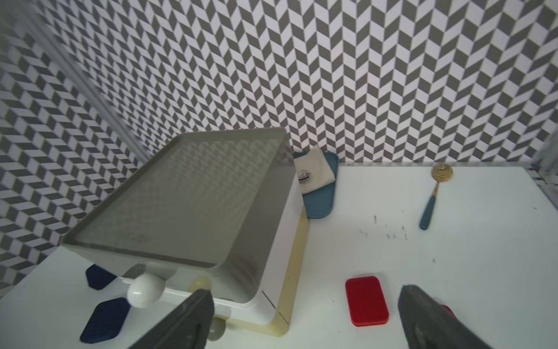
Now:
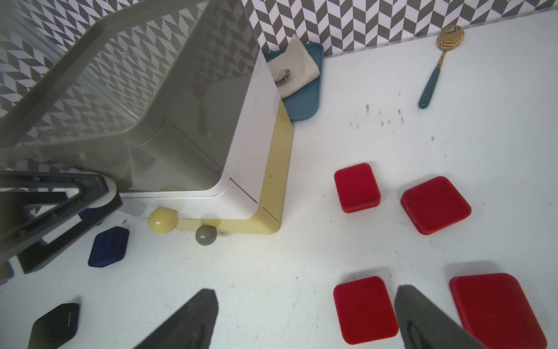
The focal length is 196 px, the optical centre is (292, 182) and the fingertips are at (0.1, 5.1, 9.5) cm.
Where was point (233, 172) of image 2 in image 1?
[264, 285]
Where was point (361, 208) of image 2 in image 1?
[369, 323]
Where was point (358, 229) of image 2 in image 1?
[366, 344]
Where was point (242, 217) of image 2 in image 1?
[262, 323]
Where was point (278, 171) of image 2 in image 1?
[294, 269]
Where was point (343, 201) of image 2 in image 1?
[353, 313]
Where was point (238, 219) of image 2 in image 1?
[255, 322]
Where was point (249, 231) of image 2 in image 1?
[259, 330]
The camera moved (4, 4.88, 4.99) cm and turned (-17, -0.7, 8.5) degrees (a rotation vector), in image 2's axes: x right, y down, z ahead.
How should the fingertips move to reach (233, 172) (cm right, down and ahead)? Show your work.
Same point in image 1: (264, 285)
Lens distortion: small, but non-square pixels can throw off triangulation
Depth ≈ 18.6 cm
Right of the camera = (x - centre x) * depth / focal length = (233 - 292) * 18.6 / 196 = -5.6 cm
Down from the camera = (y - centre y) * depth / focal length = (172 - 182) * 18.6 / 196 = -0.9 cm
Offset = (right, down, depth) - fingertips = (-5.6, -0.9, 18.6) - (0.1, 5.1, 9.5) = (-5.7, -6.0, 9.1) cm
Between the fingers? no
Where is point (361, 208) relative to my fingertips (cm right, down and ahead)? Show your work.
Same point in image 1: (369, 323)
Lens distortion: small, but non-square pixels can throw off triangulation
Depth ≈ 26.4 cm
Right of the camera ≈ 9.2 cm
Down from the camera ≈ 3.2 cm
Offset = (right, down, depth) - fingertips = (9.2, 3.2, 26.4) - (0.1, 5.1, 9.5) = (9.1, -1.9, 16.9) cm
Between the fingers? no
